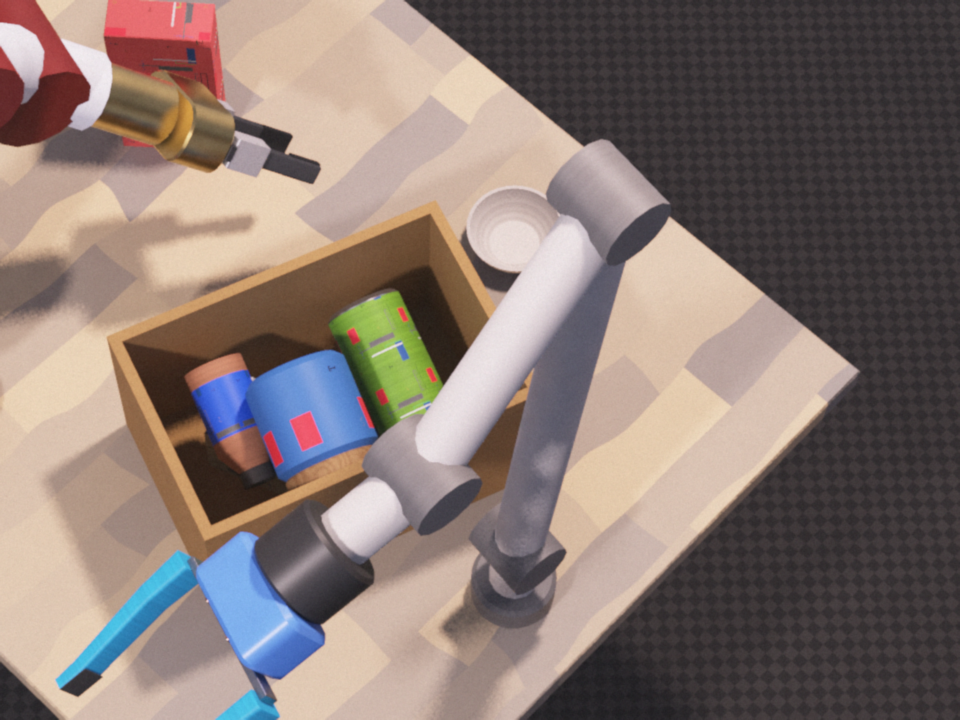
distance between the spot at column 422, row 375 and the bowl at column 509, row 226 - 0.8 feet.
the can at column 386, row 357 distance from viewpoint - 6.8 feet.
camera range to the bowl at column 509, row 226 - 7.5 feet.
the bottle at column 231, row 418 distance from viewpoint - 6.7 feet.
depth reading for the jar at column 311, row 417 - 6.6 feet.
